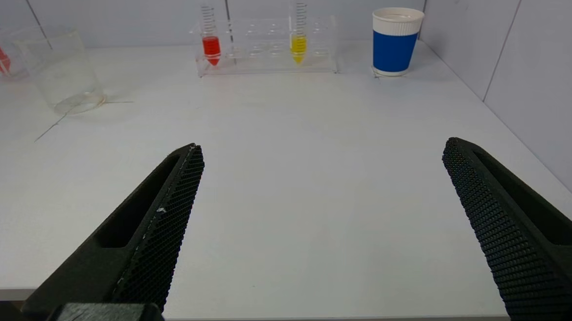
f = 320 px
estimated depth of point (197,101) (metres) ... 0.474
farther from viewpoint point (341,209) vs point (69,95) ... point (69,95)
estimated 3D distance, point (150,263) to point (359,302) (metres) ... 0.177
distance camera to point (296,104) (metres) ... 0.454
